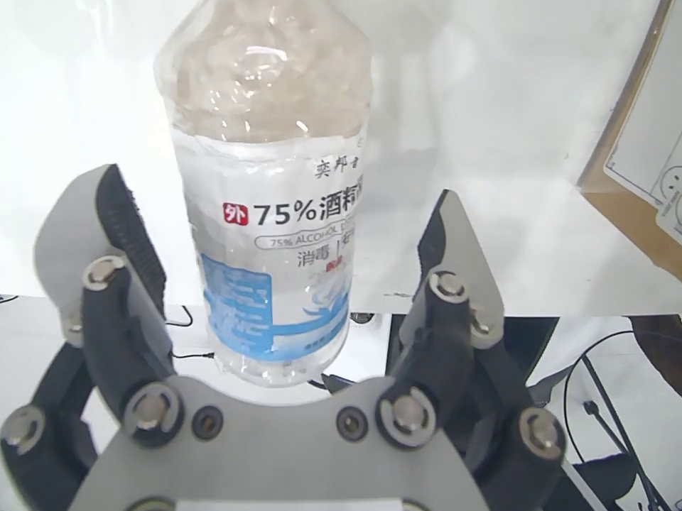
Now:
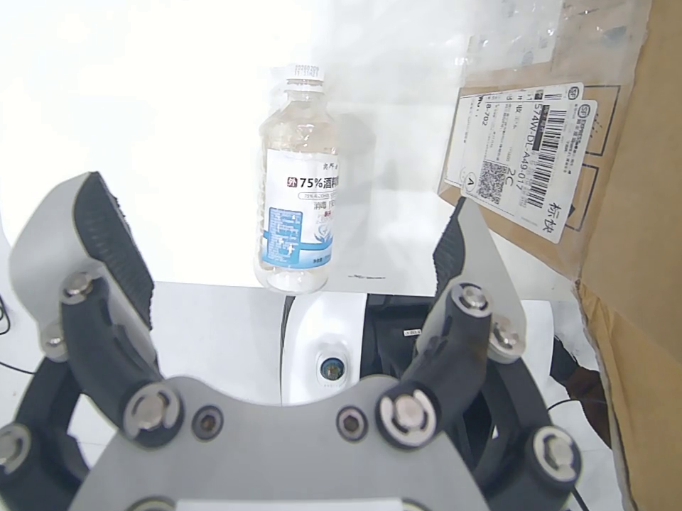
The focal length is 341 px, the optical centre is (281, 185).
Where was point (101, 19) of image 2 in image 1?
out of view
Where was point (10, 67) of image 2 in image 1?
out of view
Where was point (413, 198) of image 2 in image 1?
[516, 179]
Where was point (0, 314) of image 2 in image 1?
hidden
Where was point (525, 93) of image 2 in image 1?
out of view
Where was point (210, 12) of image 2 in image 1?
out of view
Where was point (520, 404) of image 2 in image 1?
on the gripper
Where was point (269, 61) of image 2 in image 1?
out of view
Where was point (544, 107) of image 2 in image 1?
out of view
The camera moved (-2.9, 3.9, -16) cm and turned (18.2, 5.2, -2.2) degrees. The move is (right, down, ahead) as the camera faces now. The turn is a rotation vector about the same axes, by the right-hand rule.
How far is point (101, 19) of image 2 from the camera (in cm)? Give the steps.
In image 1: out of view, so can't triangulate
Depth: about 27.9 cm
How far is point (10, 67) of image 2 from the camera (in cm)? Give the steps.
In image 1: out of view, so can't triangulate
Depth: about 28.6 cm
